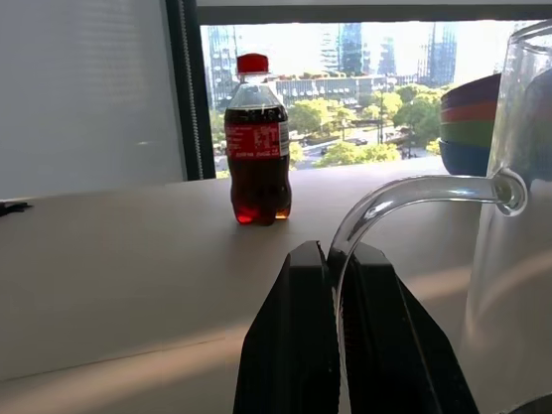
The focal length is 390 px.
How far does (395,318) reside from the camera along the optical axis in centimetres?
6.6

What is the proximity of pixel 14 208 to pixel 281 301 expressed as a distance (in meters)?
0.47

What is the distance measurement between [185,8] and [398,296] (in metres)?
0.75

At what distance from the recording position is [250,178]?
0.36m

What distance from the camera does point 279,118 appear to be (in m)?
0.35

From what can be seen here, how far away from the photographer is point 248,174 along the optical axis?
358mm

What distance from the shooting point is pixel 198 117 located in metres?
0.74

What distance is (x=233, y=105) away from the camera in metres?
0.36

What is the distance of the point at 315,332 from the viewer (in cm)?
6.4

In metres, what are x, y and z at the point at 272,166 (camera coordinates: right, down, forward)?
(-0.002, -0.037, 0.356)

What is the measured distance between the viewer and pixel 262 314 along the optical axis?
0.237 feet

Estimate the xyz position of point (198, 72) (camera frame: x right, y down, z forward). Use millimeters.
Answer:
(-140, -245, 726)

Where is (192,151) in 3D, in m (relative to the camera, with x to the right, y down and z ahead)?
(-0.157, -0.105, 0.752)

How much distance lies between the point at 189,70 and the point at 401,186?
0.71 m

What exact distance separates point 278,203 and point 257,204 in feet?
0.07

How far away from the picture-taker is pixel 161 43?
0.73m

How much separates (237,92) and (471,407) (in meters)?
0.34
